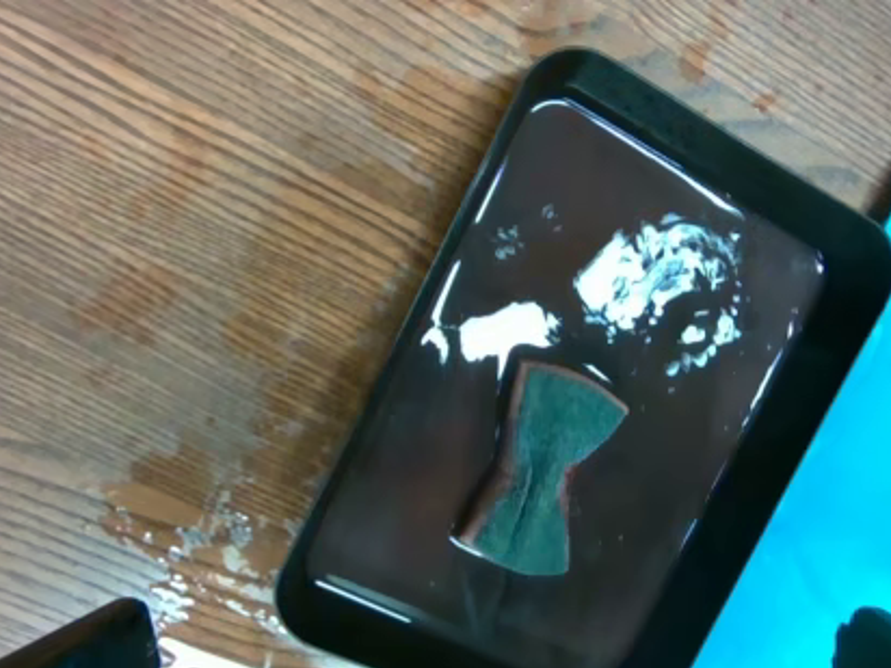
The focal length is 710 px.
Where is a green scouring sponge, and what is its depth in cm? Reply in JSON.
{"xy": [565, 418], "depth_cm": 30.9}
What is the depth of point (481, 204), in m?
0.316
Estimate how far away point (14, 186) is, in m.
0.289
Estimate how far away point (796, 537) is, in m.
0.363
